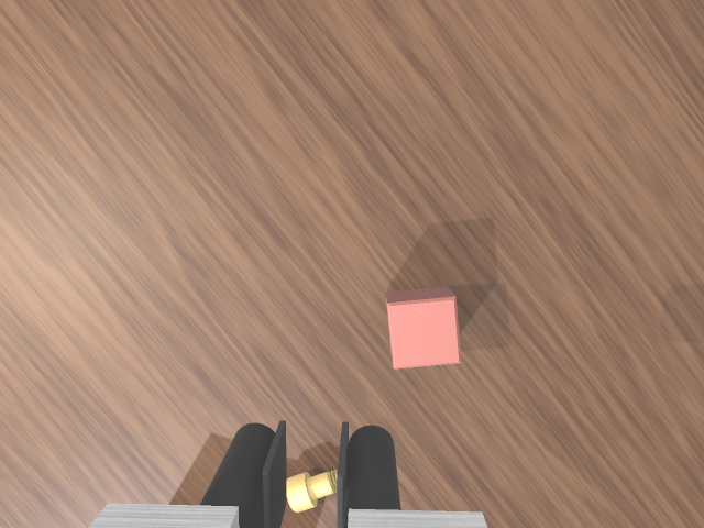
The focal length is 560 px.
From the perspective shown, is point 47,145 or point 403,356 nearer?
point 403,356

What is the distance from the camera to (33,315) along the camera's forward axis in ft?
0.840

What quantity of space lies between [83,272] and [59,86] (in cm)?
8.2

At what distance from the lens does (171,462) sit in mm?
263

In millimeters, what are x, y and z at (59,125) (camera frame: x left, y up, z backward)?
(128, 61, -245)

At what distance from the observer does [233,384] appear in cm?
25.7

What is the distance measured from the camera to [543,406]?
10.01 inches

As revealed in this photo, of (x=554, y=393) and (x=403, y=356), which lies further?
(x=554, y=393)

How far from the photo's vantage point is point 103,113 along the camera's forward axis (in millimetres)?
244

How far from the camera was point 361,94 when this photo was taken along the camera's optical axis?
240mm

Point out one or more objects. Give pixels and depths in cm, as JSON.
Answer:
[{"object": "cube", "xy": [424, 327], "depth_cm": 22.3}, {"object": "bolt", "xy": [309, 488], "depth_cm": 25.0}]

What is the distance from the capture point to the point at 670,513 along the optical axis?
0.259 meters

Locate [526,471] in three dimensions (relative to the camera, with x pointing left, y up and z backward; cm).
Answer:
(-8.1, -9.6, -25.8)

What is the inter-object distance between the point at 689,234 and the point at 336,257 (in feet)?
0.506

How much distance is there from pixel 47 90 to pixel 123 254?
7.8 centimetres

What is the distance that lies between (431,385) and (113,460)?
0.154m

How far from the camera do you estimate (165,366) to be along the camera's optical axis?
25.7 cm
